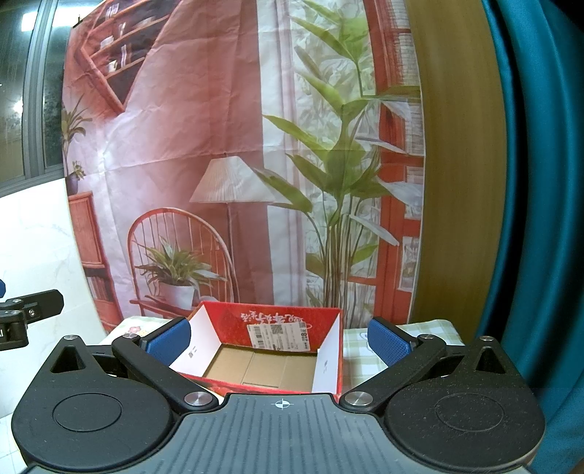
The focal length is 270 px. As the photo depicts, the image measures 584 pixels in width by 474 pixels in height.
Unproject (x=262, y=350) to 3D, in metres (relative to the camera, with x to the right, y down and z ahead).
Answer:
(-0.041, 0.215, 0.610)

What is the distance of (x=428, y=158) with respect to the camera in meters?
0.56

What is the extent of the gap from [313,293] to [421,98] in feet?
1.89

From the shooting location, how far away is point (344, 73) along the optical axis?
52.2cm

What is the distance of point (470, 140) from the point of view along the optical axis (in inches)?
20.22

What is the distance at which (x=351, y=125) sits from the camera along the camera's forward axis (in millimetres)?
566

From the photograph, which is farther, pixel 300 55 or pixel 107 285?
pixel 107 285

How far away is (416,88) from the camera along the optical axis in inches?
19.36

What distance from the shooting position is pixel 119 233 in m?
0.84

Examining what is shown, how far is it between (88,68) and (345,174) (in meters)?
0.99

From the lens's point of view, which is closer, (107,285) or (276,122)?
(276,122)

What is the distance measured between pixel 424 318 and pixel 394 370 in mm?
744

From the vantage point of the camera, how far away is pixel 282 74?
21.88 inches

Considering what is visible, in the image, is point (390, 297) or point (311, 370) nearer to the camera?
point (311, 370)

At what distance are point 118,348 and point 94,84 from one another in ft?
3.46

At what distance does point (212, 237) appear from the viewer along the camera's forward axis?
0.76m

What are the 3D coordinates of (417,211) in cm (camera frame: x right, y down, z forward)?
(32.9, -10.9, 59.8)

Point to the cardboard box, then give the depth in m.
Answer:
(270,346), 0.590 m
